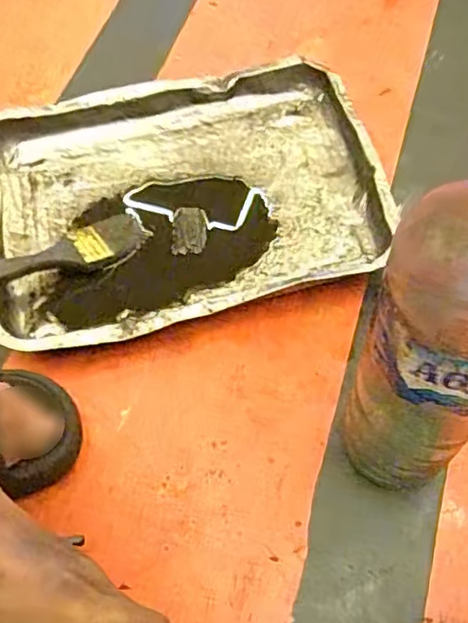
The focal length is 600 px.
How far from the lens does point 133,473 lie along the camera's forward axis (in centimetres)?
50.0

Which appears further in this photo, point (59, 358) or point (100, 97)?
point (100, 97)

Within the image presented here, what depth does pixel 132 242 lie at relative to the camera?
0.617 meters

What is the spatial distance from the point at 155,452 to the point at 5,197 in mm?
321

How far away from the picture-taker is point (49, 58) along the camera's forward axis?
0.799 m

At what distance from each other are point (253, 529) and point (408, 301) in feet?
0.874

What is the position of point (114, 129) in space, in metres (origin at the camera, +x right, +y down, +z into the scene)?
(-0.129, -0.195, 0.686)

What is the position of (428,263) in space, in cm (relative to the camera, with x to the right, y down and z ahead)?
(8.7, -2.1, 27.0)

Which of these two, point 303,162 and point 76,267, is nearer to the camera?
point 76,267

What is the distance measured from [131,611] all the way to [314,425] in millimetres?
283

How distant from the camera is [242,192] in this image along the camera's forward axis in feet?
2.141

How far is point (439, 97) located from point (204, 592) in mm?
651

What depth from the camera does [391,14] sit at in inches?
31.30

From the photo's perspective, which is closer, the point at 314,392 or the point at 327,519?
the point at 327,519

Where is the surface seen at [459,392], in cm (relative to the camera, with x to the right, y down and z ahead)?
(11.5, 4.2, 30.2)

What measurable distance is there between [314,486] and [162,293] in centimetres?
25.1

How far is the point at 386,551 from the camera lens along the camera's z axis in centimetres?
45.0

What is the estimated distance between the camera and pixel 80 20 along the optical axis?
836 millimetres

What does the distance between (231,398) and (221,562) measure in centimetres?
14.1

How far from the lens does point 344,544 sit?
0.457 meters

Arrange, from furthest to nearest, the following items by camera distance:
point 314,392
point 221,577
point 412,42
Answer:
point 412,42
point 314,392
point 221,577

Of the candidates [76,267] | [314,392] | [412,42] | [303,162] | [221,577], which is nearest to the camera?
[221,577]

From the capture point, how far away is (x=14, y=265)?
56.9 cm
